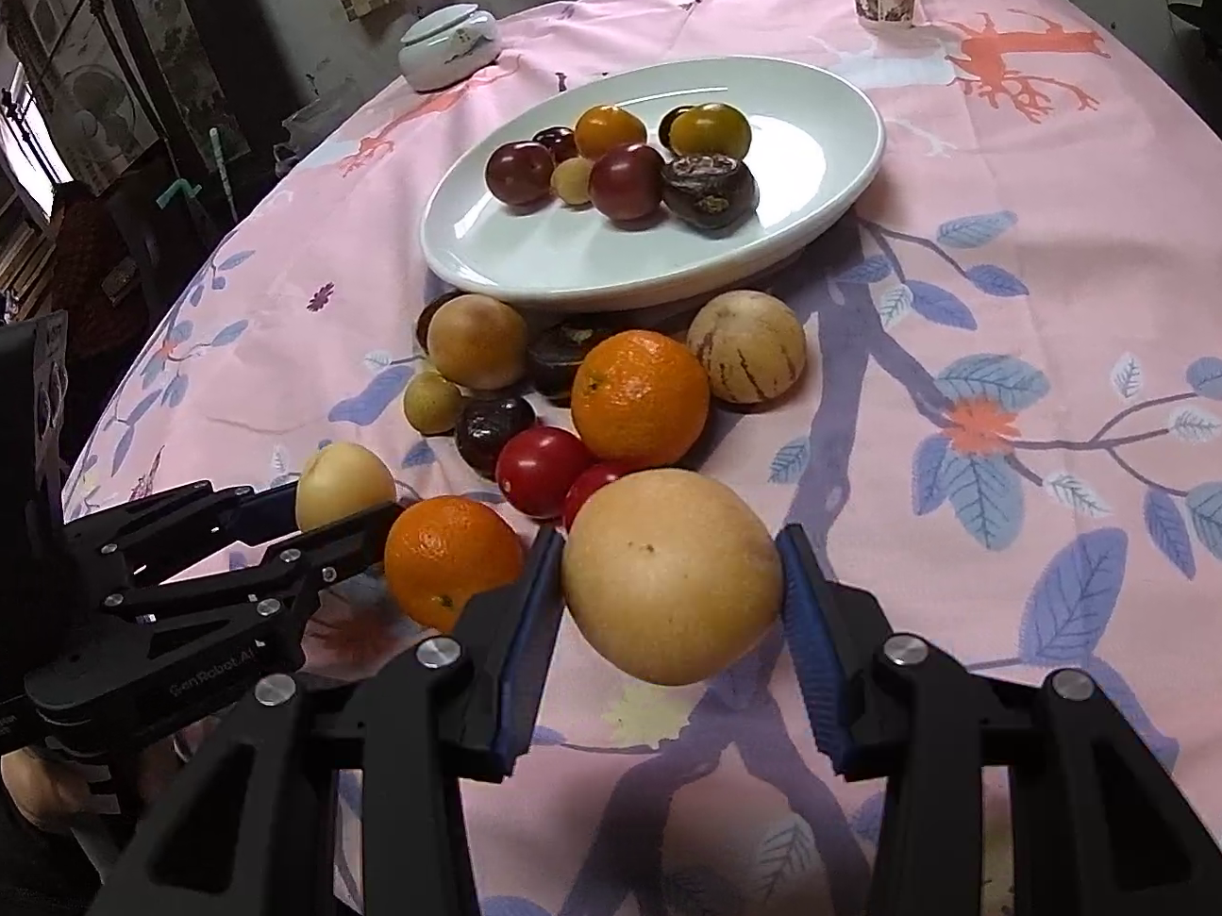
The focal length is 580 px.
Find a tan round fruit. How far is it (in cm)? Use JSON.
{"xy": [669, 563], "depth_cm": 10.0}
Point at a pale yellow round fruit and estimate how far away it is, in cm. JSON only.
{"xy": [343, 478], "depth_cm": 17.0}
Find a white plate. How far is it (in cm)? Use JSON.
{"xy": [821, 138], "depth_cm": 29.6}
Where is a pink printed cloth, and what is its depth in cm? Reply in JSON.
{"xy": [1088, 423], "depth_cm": 16.3}
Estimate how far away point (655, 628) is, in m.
0.097
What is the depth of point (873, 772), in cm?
6.4
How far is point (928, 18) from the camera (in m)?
0.416
